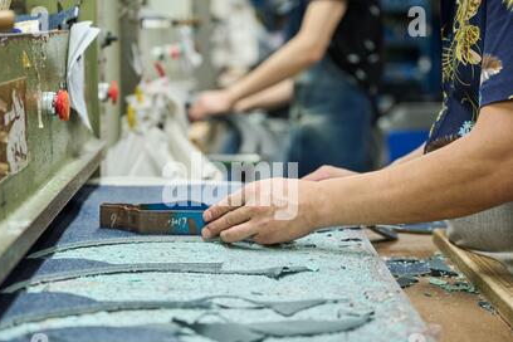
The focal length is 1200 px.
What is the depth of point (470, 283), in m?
2.167
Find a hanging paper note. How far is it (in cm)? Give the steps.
Pixel: (78, 67)
Endpoints: (81, 23), (83, 123)
Size in the image = √((83 - 81)² + (123 - 23)²) = 100 px
Physical size ≈ 19.8 cm
Depth = focal length · physical size / size in the image = 1200 · 19.8 / 100 = 237.6 cm
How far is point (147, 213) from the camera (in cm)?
219.3
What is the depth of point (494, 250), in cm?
223.9
